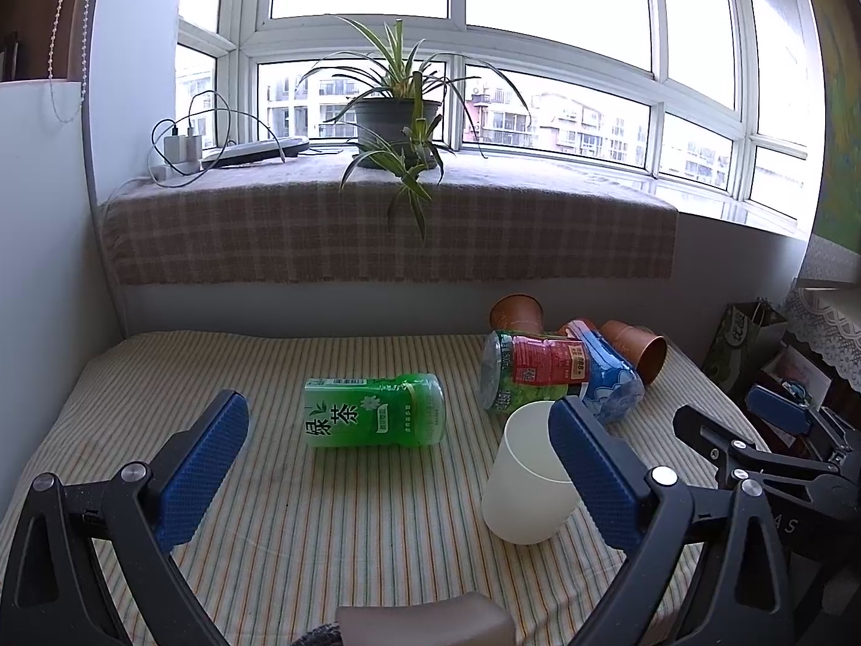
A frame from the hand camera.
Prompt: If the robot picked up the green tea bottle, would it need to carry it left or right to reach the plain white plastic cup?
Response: right

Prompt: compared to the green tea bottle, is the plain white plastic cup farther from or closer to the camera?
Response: closer

